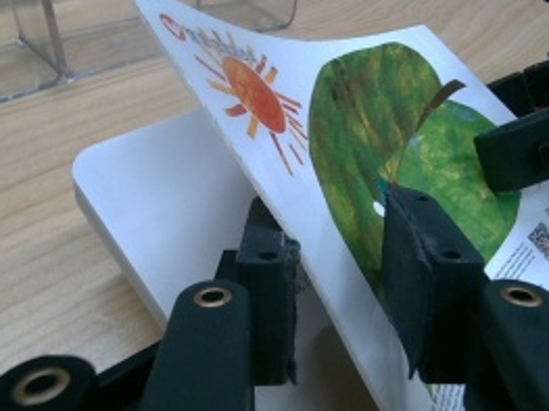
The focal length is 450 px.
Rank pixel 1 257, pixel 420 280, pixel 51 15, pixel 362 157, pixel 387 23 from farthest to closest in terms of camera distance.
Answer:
pixel 387 23 > pixel 51 15 > pixel 1 257 > pixel 362 157 > pixel 420 280

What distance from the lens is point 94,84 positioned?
23.7 centimetres

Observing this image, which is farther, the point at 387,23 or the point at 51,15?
the point at 387,23

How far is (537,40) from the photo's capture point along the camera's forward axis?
36.3 centimetres

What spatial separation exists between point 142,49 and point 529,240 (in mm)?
224

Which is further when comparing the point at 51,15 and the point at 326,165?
the point at 51,15

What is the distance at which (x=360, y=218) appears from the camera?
11.5 cm

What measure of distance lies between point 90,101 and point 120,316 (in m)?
0.124

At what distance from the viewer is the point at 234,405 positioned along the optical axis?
5.1 centimetres

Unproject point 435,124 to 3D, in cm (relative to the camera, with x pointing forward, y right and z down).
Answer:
(17.6, 6.4, -3.2)

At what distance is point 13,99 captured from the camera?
0.719ft

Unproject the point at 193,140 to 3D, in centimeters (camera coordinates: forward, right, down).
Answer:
(15.0, -2.6, -2.1)

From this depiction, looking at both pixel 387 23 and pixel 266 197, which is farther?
pixel 387 23

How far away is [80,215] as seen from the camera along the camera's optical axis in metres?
0.176

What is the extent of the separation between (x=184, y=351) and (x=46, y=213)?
5.44 inches

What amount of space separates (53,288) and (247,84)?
94mm

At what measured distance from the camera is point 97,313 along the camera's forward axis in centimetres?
14.9

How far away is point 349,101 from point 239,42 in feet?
0.157

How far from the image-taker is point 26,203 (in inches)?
6.97

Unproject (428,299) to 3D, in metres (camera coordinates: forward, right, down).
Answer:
(0.073, 0.025, 0.015)

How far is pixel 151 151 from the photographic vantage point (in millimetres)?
144

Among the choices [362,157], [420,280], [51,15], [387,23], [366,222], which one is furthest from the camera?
[387,23]

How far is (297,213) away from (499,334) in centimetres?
4.5
